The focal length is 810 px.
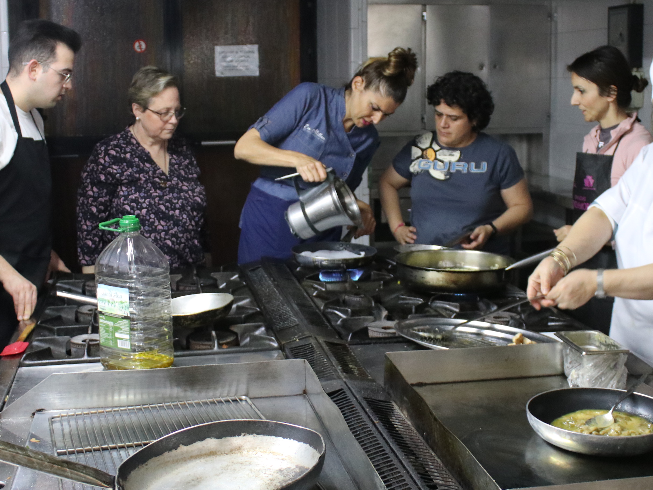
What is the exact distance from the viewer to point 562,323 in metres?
2.12

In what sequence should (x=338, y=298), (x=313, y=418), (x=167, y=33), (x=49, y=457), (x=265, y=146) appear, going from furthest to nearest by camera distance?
(x=167, y=33) > (x=265, y=146) > (x=338, y=298) > (x=313, y=418) > (x=49, y=457)

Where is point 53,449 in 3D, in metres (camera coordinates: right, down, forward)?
(-0.47, 0.35, 1.40)

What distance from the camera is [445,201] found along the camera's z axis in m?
3.55

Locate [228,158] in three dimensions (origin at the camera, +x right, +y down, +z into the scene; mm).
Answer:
(-674, -594, 5563)

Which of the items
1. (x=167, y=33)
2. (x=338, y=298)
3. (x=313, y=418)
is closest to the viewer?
(x=313, y=418)

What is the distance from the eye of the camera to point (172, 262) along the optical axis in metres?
3.27

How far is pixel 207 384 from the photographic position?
1606 millimetres

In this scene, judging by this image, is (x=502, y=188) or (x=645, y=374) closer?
(x=645, y=374)

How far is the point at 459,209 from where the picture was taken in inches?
139

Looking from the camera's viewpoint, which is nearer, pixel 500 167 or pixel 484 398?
pixel 484 398

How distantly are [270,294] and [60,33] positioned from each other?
1.18 meters

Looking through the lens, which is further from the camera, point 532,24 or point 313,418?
point 532,24

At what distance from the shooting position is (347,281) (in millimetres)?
2575

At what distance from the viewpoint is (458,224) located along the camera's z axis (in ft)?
11.5

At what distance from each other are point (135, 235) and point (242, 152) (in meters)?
1.47

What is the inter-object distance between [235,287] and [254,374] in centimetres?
93

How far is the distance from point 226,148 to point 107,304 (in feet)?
12.9

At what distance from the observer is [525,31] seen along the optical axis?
226 inches

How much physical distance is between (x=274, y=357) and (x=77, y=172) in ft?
12.4

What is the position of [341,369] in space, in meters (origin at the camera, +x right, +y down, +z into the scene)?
(0.03, 0.26, 1.72)

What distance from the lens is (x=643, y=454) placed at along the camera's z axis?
1376 millimetres

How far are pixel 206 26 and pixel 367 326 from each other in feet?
12.6
